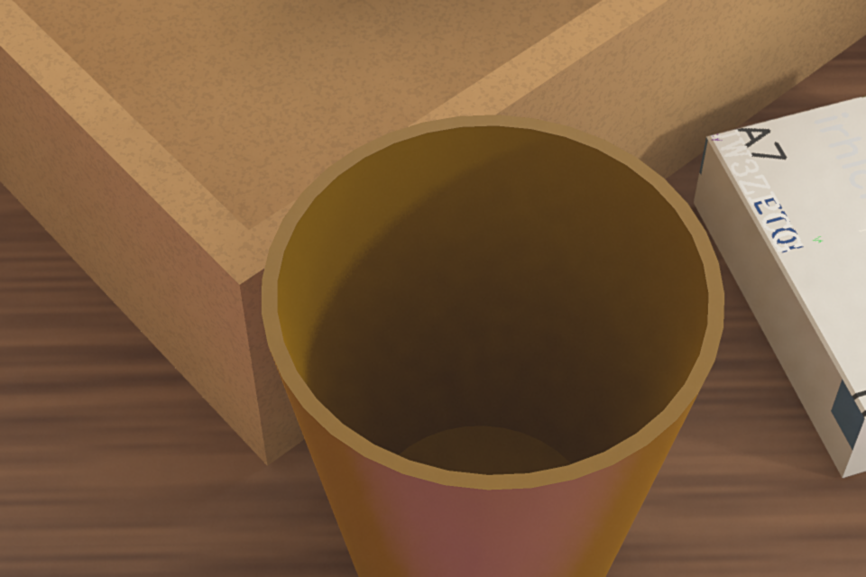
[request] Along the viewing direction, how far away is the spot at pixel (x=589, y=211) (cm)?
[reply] 36.2 cm
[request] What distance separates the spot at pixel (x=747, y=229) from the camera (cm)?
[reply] 43.6 cm
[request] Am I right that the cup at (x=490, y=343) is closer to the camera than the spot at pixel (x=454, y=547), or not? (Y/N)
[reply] N
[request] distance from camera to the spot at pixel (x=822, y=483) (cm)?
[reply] 41.8 cm
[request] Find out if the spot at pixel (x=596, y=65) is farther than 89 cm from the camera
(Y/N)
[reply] N
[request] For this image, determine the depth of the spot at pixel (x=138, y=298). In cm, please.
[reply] 42.9 cm
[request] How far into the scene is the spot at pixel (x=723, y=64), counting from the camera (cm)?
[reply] 45.3 cm
